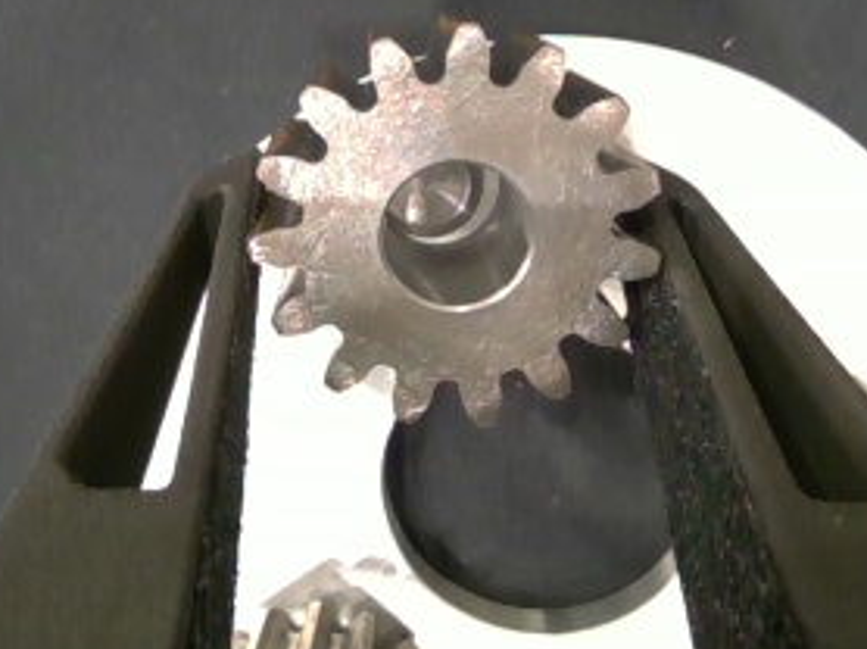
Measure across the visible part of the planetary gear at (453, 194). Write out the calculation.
Actual size ≈ 3.7 cm
Edge pixels: (453, 32), (453, 382)
Size in pixels = 382 - 32 = 350 px
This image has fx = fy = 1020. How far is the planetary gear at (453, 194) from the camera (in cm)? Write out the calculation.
Depth = focal length * actual size / size in pixels = 1020 * 3.7 / 350 = 10.8 cm
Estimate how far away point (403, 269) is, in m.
0.11
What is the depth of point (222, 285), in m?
0.10
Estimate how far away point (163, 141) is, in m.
0.16
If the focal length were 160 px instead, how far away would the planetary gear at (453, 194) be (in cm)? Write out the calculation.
Depth = focal length * actual size / size in pixels = 160 * 3.7 / 350 = 1.7 cm
